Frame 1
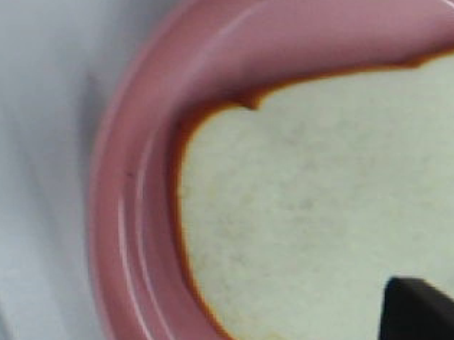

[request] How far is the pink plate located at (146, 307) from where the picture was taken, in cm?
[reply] The distance between the lens and the pink plate located at (146, 307) is 26.4 cm.
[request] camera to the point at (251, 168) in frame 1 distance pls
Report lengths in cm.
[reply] The point at (251, 168) in frame 1 is at a depth of 25.3 cm.
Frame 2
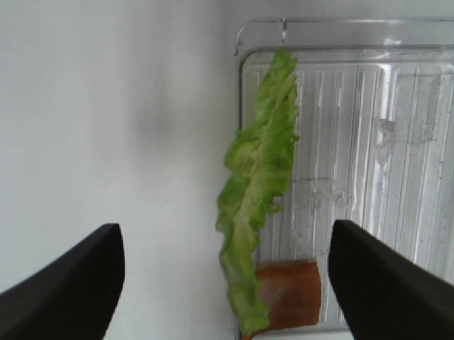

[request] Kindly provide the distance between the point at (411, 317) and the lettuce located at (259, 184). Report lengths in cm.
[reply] The distance from the point at (411, 317) to the lettuce located at (259, 184) is 12.1 cm.
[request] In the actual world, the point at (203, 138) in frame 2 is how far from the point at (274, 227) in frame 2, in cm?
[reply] Taking depth into account, the point at (203, 138) in frame 2 and the point at (274, 227) in frame 2 are 7.1 cm apart.
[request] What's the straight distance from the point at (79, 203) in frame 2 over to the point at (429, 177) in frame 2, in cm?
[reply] The distance of the point at (79, 203) in frame 2 from the point at (429, 177) in frame 2 is about 20.9 cm.
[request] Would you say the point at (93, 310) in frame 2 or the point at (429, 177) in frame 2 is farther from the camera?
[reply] Measured from the camera, the farther of the point at (93, 310) in frame 2 and the point at (429, 177) in frame 2 is the point at (429, 177) in frame 2.
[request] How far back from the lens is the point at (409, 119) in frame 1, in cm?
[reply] The camera sees the point at (409, 119) in frame 1 at a depth of 25.9 cm.
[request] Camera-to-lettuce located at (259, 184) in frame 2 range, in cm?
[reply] The lettuce located at (259, 184) in frame 2 appears at a camera distance of 19.2 cm.
